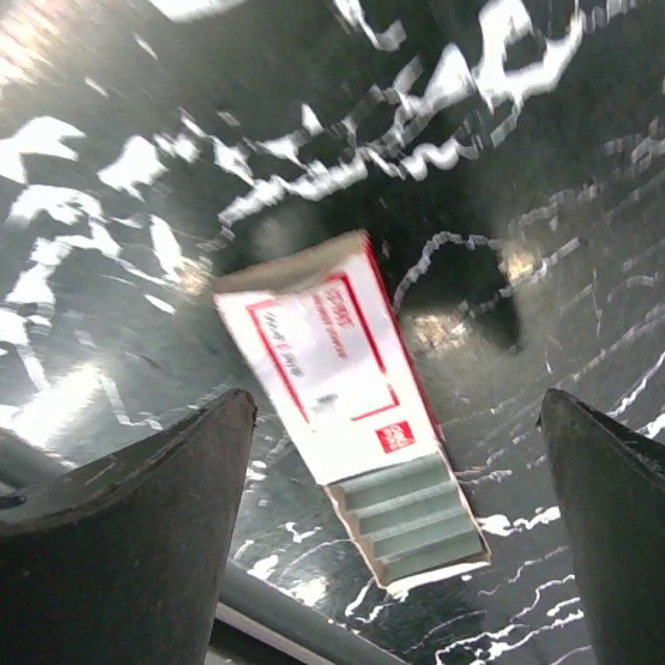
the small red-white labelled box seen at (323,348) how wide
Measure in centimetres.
4.0 cm
